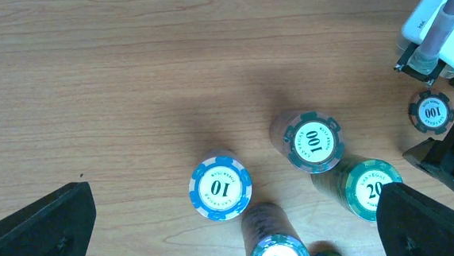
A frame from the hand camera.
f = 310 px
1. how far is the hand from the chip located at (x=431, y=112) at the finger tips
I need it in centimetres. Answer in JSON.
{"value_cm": 24.9}
